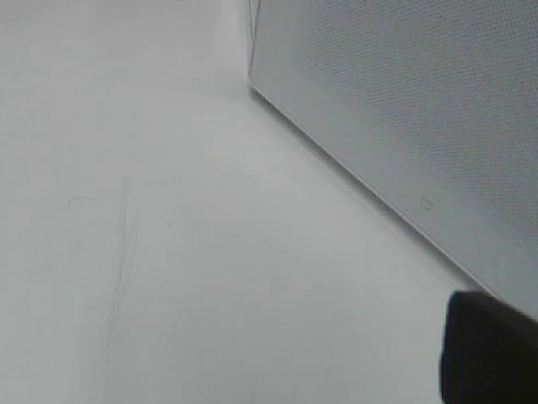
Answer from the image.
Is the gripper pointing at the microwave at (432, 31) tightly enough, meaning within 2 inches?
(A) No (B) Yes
(A) No
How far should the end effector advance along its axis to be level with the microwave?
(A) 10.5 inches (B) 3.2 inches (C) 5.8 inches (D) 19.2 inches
(A) 10.5 inches
